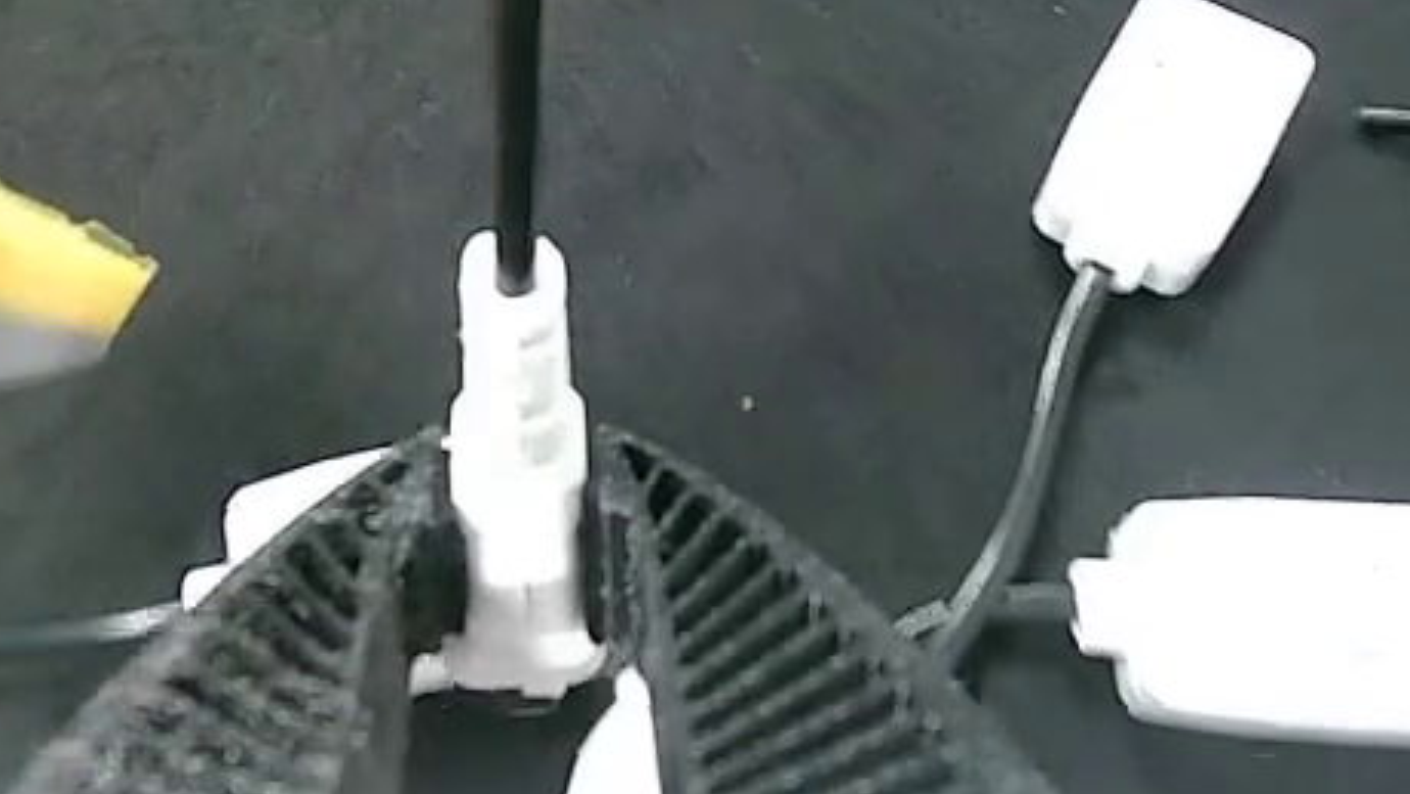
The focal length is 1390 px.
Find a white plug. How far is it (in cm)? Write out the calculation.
Location: (1255, 617)
Edge pixels: (1294, 738), (1304, 502)
Span in the image = √((1304 − 1294)² + (738 − 502)²) = 236 px
True span ≈ 3.2 cm
Distance from the camera = focal length × true span / span in the image = 1390 × 3.2 / 236 = 18.8 cm
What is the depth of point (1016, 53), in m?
0.257
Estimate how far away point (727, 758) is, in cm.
9.1
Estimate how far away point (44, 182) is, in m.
0.245
